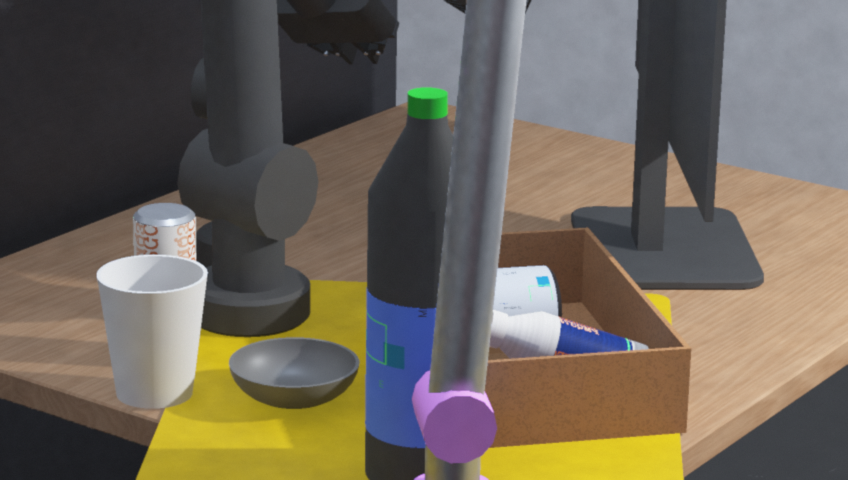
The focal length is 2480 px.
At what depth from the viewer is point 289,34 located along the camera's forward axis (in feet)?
8.646

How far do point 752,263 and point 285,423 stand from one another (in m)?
0.577

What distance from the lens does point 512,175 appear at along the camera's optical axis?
2.682m

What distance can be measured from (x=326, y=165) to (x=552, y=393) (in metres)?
0.760

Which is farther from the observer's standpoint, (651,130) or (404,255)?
(651,130)

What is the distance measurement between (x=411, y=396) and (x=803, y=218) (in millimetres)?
795

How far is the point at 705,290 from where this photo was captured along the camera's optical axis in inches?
92.95

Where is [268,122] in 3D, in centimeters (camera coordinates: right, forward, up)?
(-13.7, 218.1, 10.3)

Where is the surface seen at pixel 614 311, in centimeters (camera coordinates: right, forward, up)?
(17.0, 220.8, -6.4)

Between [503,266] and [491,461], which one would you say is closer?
[491,461]

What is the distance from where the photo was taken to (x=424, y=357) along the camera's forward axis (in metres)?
1.882

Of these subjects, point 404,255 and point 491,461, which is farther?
point 491,461

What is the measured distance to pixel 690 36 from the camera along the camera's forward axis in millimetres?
2269

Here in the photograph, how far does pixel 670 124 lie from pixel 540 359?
47.7cm

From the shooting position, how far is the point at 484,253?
177.1 cm

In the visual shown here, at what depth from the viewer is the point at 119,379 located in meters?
2.070

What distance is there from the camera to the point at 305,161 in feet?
7.255
